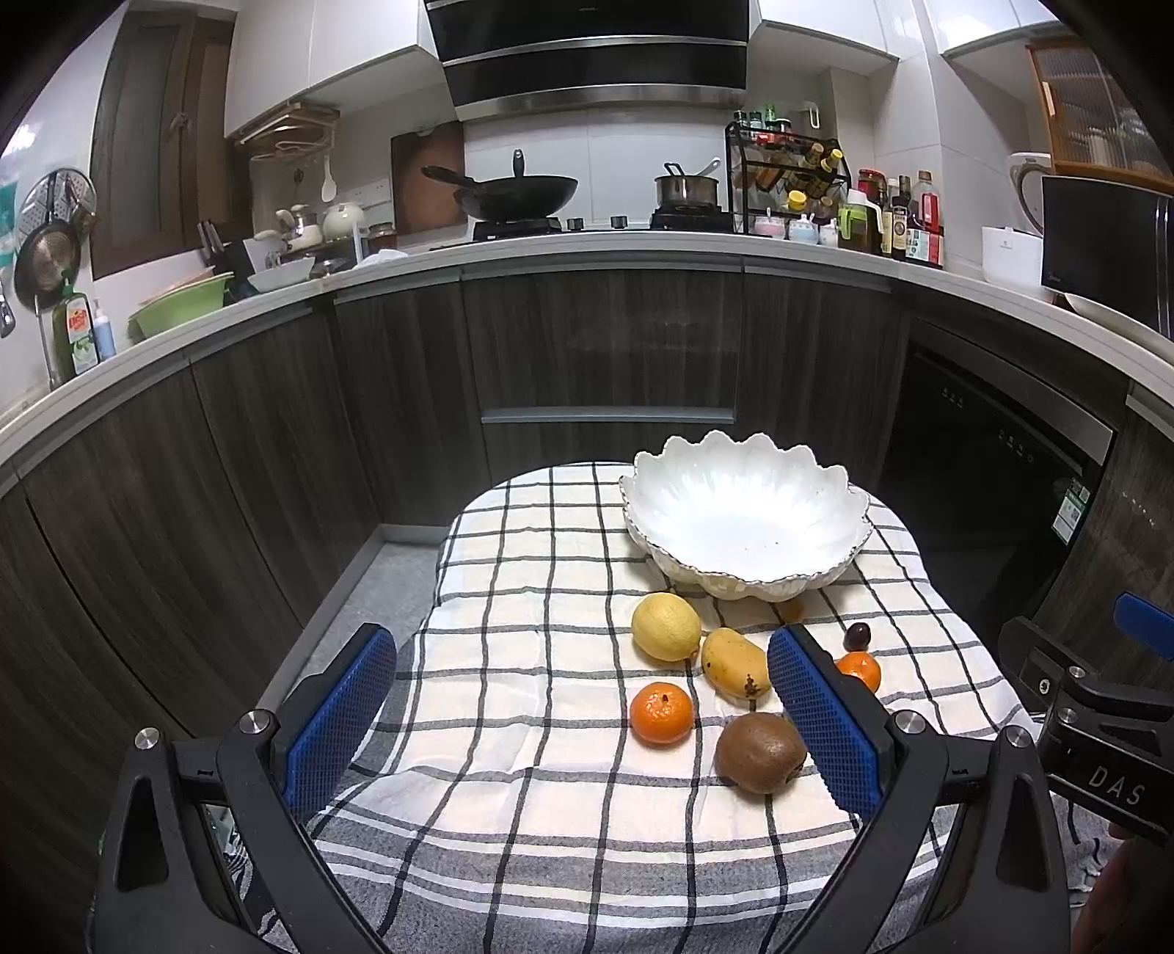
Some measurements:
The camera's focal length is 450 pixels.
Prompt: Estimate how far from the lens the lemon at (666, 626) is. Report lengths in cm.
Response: 35.2 centimetres

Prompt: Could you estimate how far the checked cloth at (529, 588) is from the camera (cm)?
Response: 46.0 centimetres

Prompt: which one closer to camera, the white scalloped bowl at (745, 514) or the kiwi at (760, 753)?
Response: The kiwi

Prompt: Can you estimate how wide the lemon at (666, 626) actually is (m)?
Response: 0.059 metres

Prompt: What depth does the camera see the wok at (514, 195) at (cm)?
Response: 90.8 centimetres

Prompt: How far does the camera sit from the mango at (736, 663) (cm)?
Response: 32.4 centimetres

